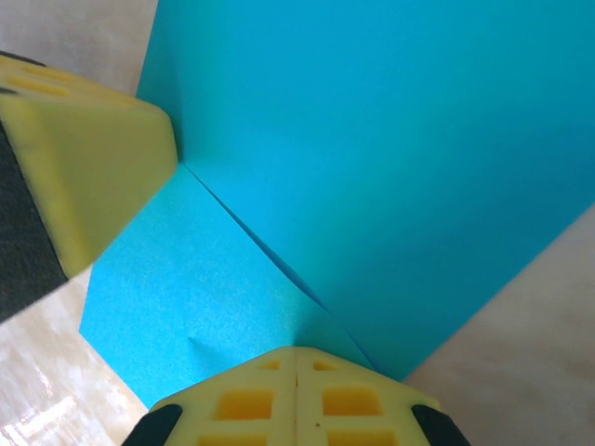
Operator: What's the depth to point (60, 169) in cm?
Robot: Approximately 6.1 cm
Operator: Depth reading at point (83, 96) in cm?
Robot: Approximately 7.3 cm
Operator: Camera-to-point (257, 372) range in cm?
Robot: Approximately 7.6 cm
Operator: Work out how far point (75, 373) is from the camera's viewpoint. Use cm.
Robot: Approximately 16.1 cm
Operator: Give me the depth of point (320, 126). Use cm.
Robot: Approximately 7.3 cm
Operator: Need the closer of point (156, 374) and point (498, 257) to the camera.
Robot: Point (498, 257)
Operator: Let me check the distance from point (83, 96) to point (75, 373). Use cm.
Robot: Approximately 13.9 cm
